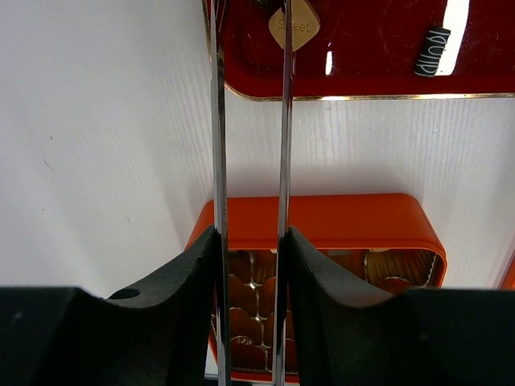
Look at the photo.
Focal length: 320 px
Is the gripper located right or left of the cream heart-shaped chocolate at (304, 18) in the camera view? Left.
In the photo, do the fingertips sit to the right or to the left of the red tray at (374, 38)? Left.
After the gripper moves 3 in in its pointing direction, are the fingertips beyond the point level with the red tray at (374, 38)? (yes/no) No.
